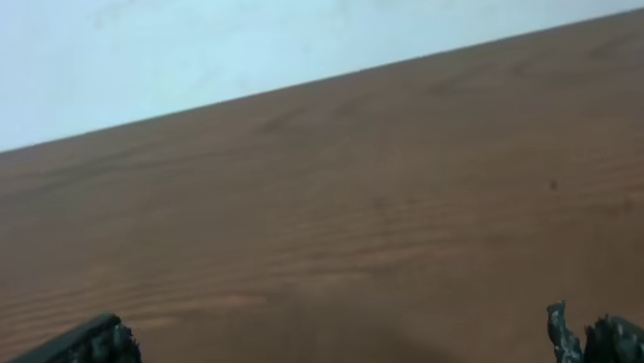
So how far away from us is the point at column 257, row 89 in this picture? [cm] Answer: roughly 60.7 centimetres
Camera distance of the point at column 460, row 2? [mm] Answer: roughly 569 millimetres
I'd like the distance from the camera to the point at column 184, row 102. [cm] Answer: roughly 60.8 centimetres
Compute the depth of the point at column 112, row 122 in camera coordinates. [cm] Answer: roughly 61.4 centimetres
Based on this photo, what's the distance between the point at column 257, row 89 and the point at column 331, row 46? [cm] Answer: roughly 11.0 centimetres
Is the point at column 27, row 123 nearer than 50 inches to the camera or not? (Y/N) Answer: Y
